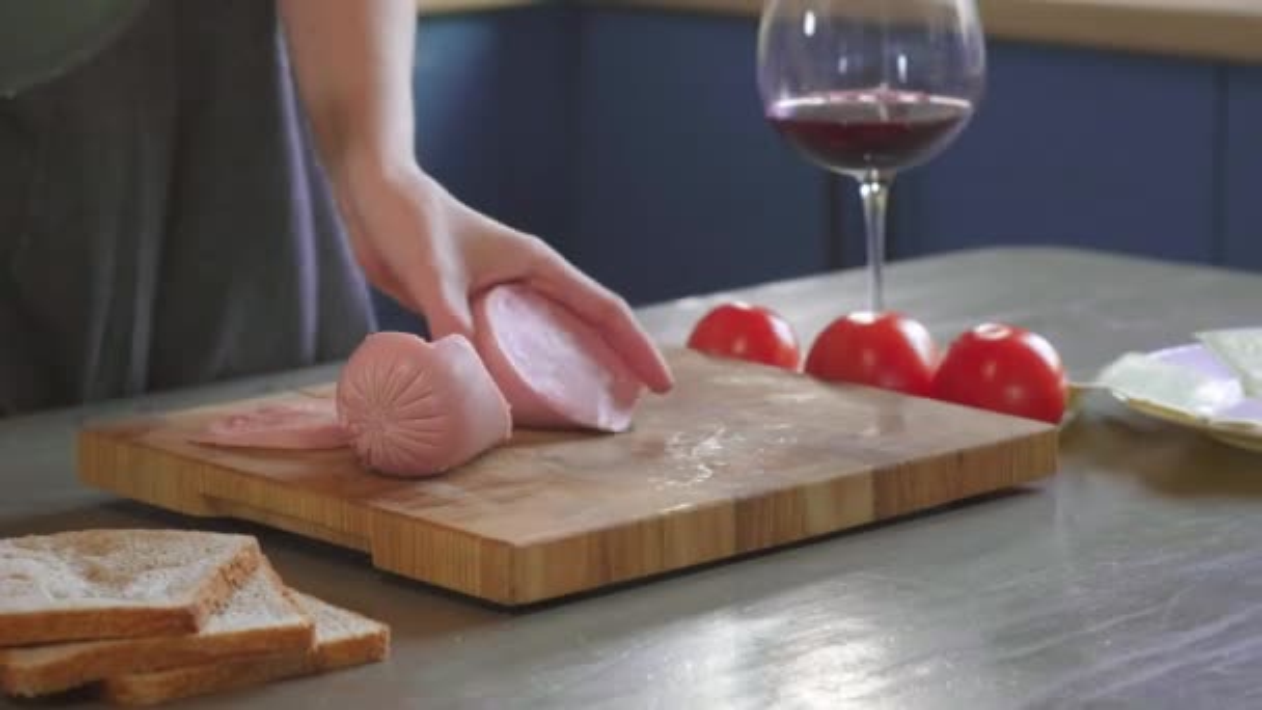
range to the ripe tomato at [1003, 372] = 197.0 cm.
